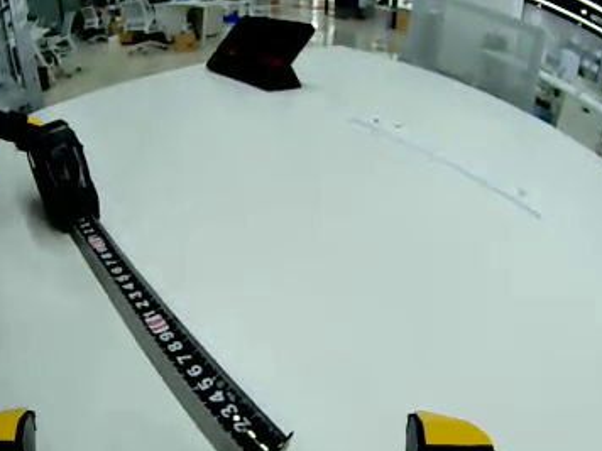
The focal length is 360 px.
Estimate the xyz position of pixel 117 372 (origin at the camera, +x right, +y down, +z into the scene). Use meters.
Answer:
(-0.101, 0.085, 0.172)

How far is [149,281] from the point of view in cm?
23.0

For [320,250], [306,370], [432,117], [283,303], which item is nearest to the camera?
[306,370]

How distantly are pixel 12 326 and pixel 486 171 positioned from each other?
0.546 meters

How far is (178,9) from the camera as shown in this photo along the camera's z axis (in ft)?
11.698

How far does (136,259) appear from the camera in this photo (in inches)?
9.64

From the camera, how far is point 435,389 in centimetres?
19.5

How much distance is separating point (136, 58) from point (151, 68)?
0.559 meters

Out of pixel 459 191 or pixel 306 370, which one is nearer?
pixel 306 370

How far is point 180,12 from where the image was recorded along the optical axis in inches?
140.86

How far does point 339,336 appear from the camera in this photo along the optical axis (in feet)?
0.717

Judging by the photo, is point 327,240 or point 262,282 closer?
point 262,282

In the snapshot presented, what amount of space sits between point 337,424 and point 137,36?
4620mm

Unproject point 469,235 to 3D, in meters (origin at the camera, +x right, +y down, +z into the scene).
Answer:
(0.166, 0.008, 0.324)

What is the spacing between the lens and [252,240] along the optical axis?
0.912 feet

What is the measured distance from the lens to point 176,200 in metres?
0.308

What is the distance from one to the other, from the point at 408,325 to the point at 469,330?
0.168 ft

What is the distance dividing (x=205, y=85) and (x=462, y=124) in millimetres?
468

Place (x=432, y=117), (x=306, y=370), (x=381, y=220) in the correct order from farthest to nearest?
(x=432, y=117), (x=381, y=220), (x=306, y=370)

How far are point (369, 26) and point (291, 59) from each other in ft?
17.170

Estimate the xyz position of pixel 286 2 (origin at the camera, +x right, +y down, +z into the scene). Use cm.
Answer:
(-4.4, -353.5, 492.1)

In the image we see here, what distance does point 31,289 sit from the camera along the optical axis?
20.3 cm

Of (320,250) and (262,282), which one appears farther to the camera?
(320,250)
